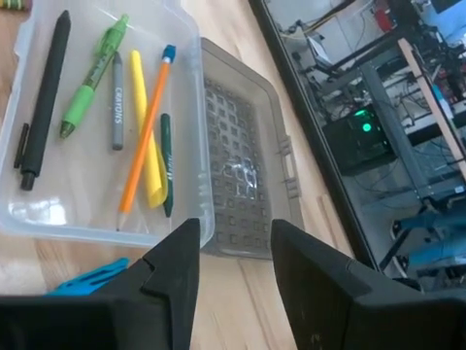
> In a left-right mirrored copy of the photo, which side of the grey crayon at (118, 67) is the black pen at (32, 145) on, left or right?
right
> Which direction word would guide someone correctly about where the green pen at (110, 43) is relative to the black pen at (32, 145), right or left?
right
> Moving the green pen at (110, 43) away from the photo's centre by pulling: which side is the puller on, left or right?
left
